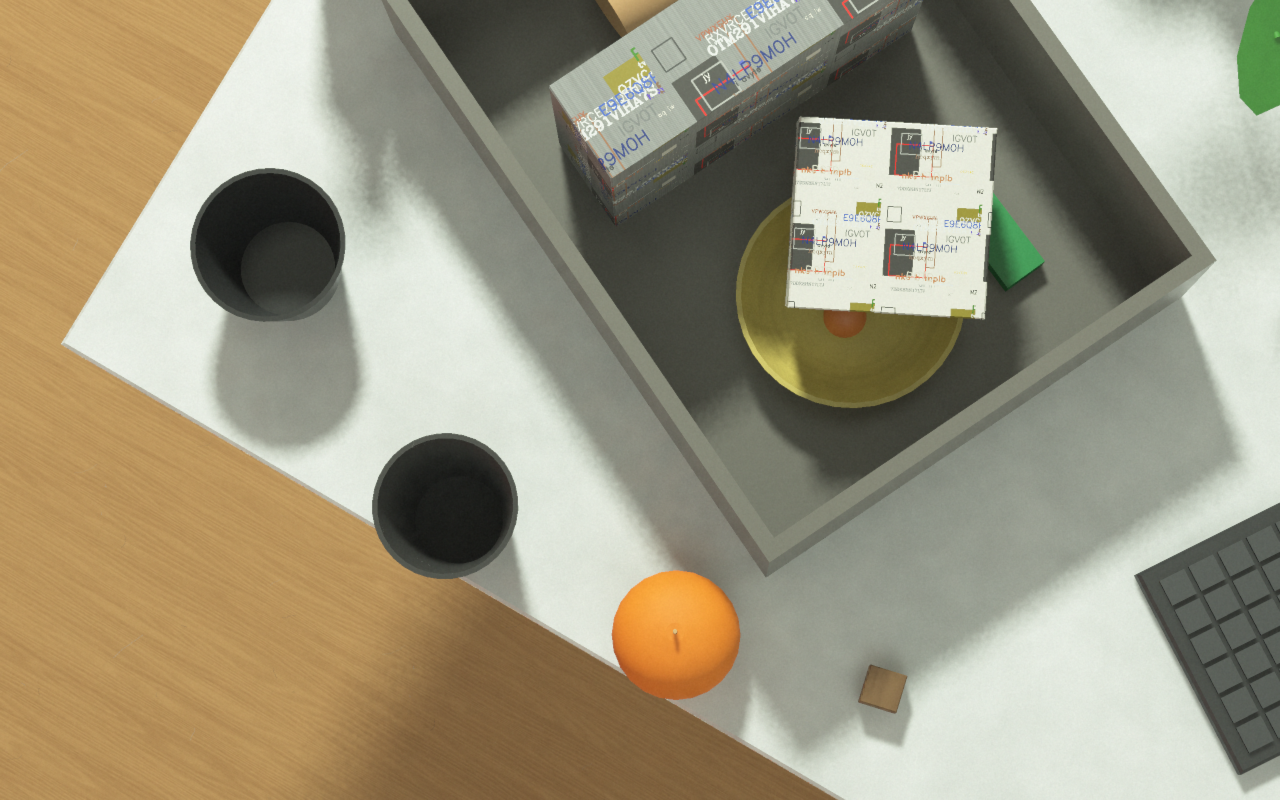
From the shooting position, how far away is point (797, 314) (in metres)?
1.70

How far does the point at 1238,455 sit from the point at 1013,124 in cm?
23.9

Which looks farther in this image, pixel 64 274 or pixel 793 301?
pixel 64 274

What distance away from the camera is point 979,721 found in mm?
1672

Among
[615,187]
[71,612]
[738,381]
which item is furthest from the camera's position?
[71,612]

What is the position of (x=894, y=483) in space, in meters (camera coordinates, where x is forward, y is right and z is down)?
(1.620, 0.145, 0.047)

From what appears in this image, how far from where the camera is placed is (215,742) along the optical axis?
7.611ft

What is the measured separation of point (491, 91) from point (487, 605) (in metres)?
0.70

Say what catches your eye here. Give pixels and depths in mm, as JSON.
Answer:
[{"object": "block", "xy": [882, 689], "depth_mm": 1653}]

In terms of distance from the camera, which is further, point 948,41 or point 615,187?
point 948,41

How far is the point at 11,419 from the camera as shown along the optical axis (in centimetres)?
236.0

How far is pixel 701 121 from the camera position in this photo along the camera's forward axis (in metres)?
1.56

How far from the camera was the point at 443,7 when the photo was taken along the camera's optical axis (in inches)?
67.43

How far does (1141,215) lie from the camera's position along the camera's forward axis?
1630 millimetres

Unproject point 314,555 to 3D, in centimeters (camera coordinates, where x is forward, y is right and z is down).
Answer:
(233.8, -26.7, 12.7)

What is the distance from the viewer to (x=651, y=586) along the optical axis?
1.63 meters

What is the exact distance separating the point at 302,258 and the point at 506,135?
14.3cm

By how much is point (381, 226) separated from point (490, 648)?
26.68 inches
